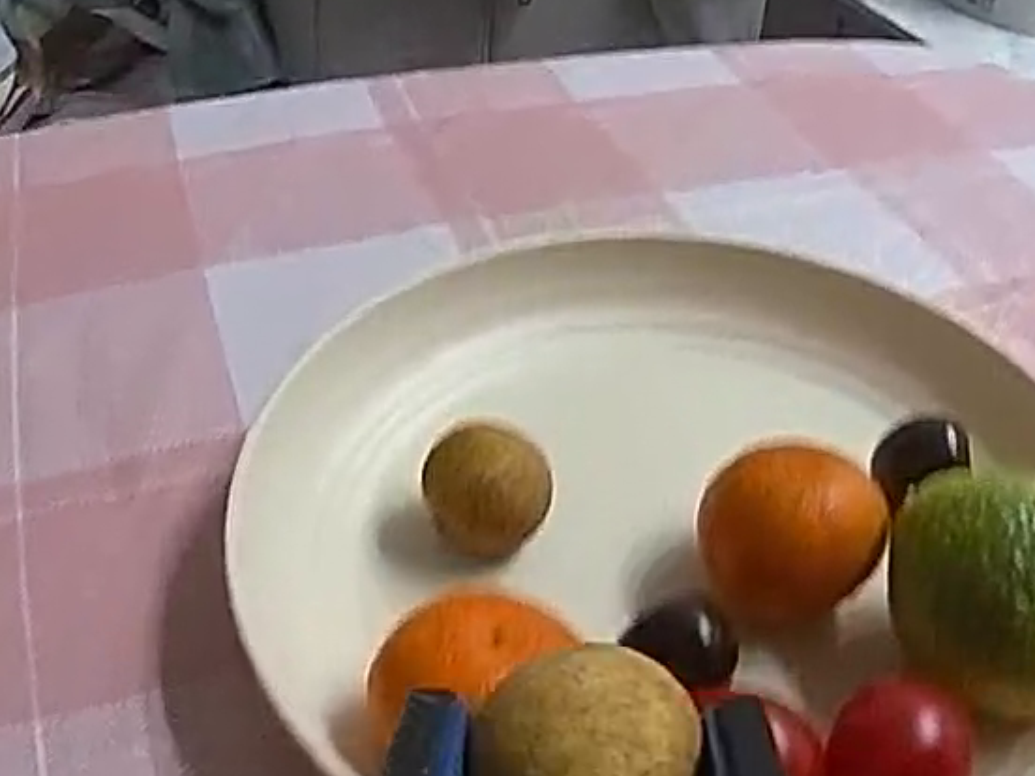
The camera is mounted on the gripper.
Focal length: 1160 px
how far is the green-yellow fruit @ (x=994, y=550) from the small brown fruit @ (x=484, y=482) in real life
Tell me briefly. The small brown fruit @ (x=484, y=482) and the green-yellow fruit @ (x=994, y=550) sit about 4.6 in from each other.
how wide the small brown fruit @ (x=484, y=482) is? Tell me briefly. The width across the small brown fruit @ (x=484, y=482) works out to 1.3 in.
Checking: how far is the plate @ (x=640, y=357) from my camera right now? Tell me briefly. The distance from the camera to the plate @ (x=640, y=357) is 13.5 in.
